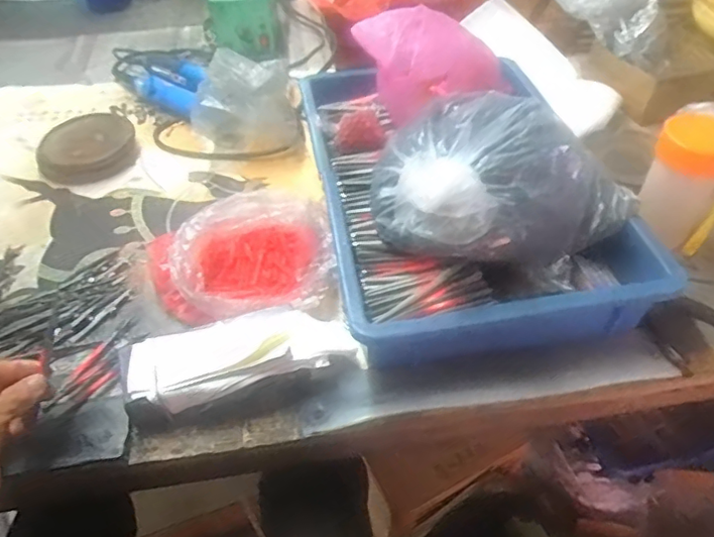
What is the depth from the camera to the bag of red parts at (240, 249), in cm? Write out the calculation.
Edge pixels: (148, 272), (330, 236)
Actual size across the line of sight ≈ 17.6 cm
Size in pixels = √((330 - 148)² + (272 - 236)²) = 186 px
Focal length ≈ 570 px
Depth = focal length · actual size / size in pixels = 570 · 17.6 / 186 = 53.9 cm
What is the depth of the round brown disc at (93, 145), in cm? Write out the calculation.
Edge pixels: (36, 161), (135, 136)
Actual size across the line of sight ≈ 13.0 cm
Size in pixels = √((135 - 36)² + (161 - 136)²) = 102 px
Depth = focal length · actual size / size in pixels = 570 · 13.0 / 102 = 72.6 cm
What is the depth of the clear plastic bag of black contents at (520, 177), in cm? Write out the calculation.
Edge pixels: (371, 177), (636, 200)
Actual size across the line of sight ≈ 24.7 cm
Size in pixels = √((636 - 371)² + (200 - 177)²) = 266 px
Depth = focal length · actual size / size in pixels = 570 · 24.7 / 266 = 52.9 cm
